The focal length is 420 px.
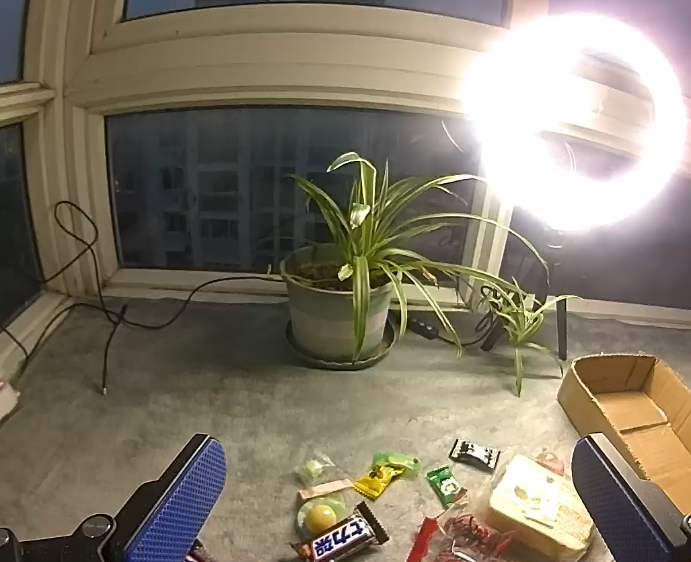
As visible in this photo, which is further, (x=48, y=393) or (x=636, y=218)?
(x=636, y=218)

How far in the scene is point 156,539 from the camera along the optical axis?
0.069 meters

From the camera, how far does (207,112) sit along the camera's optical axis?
597 millimetres

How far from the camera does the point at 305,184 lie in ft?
1.678

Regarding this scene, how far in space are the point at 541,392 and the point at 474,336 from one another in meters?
0.146

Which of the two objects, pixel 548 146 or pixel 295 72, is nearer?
pixel 548 146

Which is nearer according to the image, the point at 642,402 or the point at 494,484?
the point at 494,484

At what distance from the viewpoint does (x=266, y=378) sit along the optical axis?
0.499 metres

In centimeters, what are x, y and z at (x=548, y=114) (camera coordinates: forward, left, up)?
(50.7, -28.0, 24.6)

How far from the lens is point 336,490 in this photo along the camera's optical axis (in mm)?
351

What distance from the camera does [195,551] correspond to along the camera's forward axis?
266mm

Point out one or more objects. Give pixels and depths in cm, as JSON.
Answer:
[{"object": "box", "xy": [655, 435], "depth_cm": 39.2}]

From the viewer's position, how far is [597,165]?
1.851 feet

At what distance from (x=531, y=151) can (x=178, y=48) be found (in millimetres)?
509

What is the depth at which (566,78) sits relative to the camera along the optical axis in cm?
47.6

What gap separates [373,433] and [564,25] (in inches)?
19.65

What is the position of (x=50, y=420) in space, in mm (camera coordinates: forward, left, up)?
(390, 368, -156)

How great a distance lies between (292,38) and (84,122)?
37.3 centimetres
